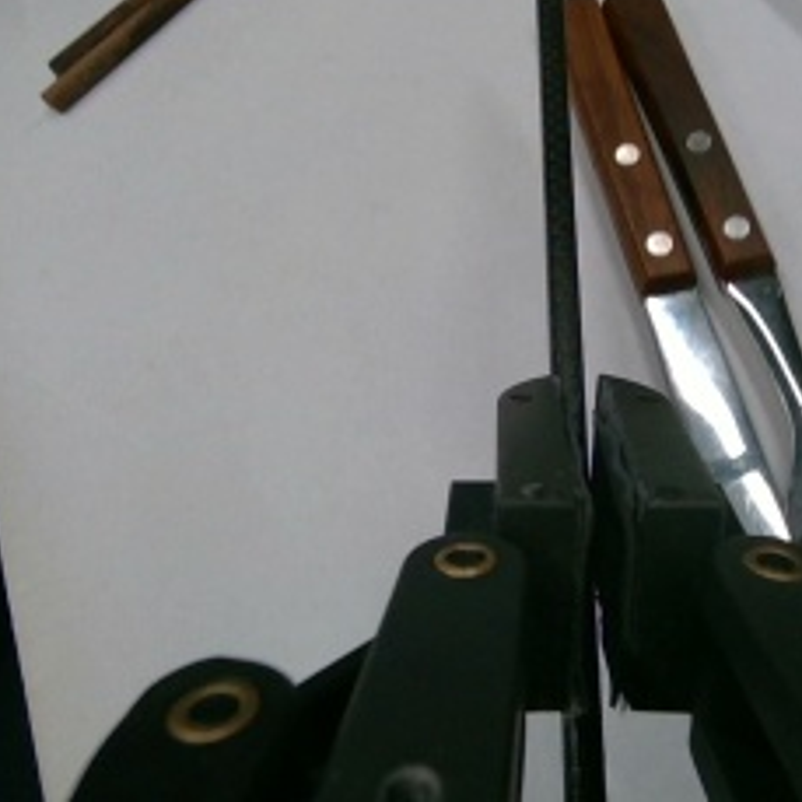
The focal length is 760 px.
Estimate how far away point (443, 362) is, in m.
0.172
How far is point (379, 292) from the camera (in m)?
0.182
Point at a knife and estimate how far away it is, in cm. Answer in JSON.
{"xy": [653, 243], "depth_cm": 17.0}
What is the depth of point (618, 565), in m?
0.079
